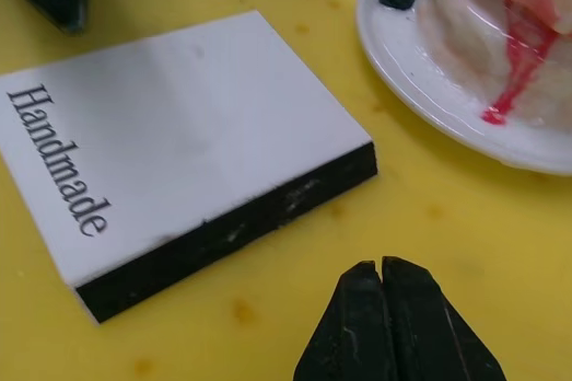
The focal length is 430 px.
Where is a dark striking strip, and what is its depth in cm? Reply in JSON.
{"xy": [149, 274], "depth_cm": 10.3}
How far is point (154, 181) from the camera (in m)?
0.109
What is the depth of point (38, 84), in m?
0.116
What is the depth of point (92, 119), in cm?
11.4
